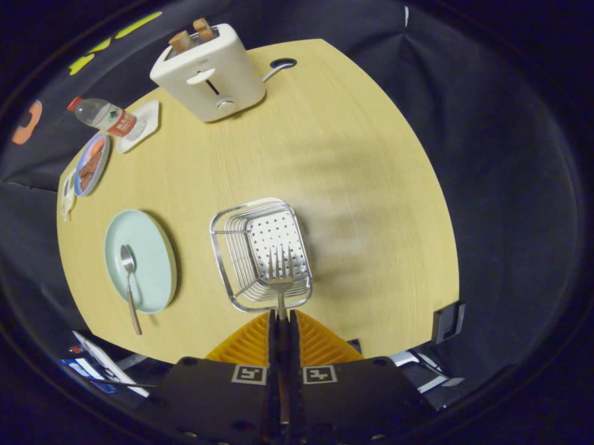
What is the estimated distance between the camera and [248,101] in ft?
0.845

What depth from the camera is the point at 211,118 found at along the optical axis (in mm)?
268

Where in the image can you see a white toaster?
[207,75]

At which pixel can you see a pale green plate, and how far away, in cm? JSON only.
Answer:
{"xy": [155, 248], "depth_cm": 26.7}

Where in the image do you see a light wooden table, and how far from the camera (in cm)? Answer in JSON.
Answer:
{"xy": [356, 185], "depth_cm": 25.9}

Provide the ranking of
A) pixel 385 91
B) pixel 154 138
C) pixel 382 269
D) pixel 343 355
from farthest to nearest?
pixel 154 138
pixel 385 91
pixel 382 269
pixel 343 355

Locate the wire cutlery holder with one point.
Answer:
[226,262]

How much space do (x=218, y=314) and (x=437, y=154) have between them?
1.479ft

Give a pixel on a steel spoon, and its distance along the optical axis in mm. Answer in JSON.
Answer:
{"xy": [129, 281], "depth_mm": 263}

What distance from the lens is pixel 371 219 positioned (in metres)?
0.253

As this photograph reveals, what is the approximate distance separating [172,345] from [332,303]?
1.059ft

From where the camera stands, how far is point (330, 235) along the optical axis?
254 mm

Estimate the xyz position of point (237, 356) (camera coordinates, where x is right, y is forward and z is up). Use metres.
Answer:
(-0.028, 0.072, -0.076)

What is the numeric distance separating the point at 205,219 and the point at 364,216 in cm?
22.4

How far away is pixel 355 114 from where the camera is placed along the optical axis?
0.269 metres

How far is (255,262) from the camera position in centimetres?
25.4

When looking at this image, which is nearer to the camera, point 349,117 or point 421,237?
point 421,237

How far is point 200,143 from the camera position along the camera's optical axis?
0.935 feet

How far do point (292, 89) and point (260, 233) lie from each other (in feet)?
0.966

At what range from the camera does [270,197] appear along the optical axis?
10.52 inches

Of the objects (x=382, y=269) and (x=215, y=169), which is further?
(x=215, y=169)

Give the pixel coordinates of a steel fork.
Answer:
[279,272]

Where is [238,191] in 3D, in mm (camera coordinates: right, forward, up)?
(-82, 272, 50)
